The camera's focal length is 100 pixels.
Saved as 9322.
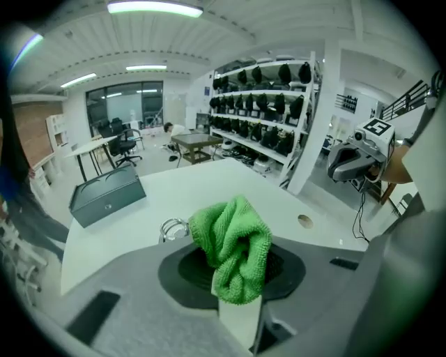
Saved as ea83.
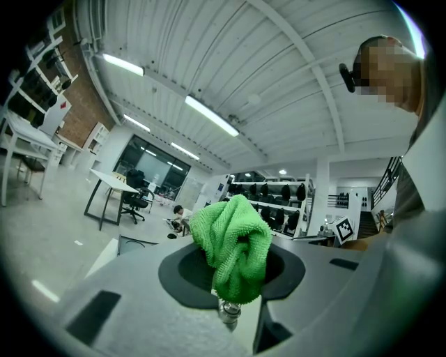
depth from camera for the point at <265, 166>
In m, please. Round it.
Approximately 3.0 meters
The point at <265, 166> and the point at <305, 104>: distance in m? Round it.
Approximately 1.9 meters
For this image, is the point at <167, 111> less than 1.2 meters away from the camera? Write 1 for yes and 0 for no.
0
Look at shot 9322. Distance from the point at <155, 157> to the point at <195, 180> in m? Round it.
Approximately 2.5 meters
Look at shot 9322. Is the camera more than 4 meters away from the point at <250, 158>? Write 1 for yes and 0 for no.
0
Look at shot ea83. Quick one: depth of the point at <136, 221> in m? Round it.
Approximately 1.8 meters
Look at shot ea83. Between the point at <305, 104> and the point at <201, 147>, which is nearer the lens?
The point at <305, 104>
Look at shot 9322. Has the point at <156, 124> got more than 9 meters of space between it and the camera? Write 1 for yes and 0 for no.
0
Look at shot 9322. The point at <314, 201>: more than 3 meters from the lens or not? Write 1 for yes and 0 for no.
0
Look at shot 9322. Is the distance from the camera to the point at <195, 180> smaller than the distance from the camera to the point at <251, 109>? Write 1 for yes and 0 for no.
1
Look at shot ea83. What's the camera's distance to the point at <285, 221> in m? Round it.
Approximately 1.6 meters
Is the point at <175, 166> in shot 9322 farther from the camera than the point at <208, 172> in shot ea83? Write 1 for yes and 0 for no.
0
